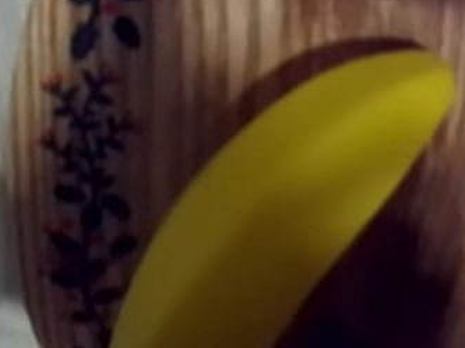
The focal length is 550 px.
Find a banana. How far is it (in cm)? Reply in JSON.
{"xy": [272, 211], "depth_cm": 9.4}
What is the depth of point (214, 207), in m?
0.099
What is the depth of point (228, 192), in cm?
9.8
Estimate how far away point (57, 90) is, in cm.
12.1
